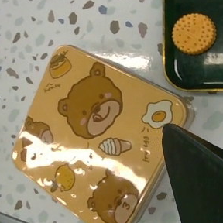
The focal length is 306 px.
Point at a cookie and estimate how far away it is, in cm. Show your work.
Position in the image: (193, 32)
Edges: (172, 34), (215, 34)
Size in pixels = 215 − 172 = 43 px
True size ≈ 4.8 cm
Depth = focal length × true size / size in pixels = 306 × 4.8 / 43 = 34.2 cm
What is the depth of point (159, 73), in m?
0.387
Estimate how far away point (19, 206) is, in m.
0.487
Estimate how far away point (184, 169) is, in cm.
11.9
